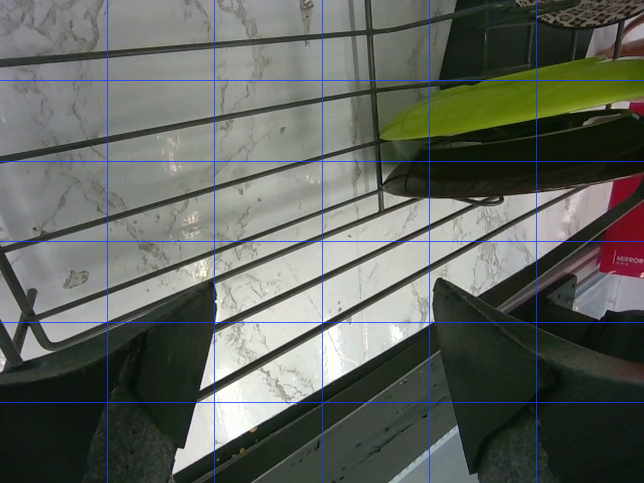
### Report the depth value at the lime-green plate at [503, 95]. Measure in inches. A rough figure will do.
~7 inches

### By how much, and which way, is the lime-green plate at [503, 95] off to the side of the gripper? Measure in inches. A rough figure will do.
3 inches to the right

